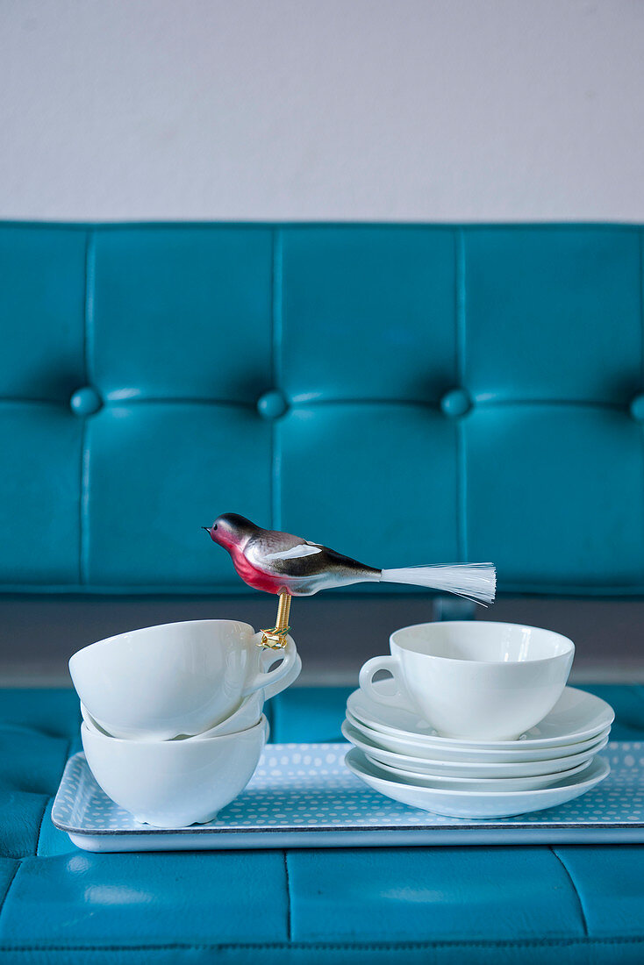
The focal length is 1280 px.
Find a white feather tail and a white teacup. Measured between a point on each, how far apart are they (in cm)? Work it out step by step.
White feather tail: at (450, 579), depth ≈ 76.7 cm
White teacup: at (175, 677), depth ≈ 68.5 cm
Gap in the image plane ≈ 16.2 cm
Depth gap = 76.7 - 68.5 = 8.2 cm
Straight-line distance = √(gap in the image plane² + depth gap²) = √(16.2² + 8.2²) = 18.2 cm
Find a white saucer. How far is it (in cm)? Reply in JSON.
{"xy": [476, 798], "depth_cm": 70.1}
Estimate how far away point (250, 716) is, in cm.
72.2
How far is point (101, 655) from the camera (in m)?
0.688
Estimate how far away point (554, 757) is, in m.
0.723
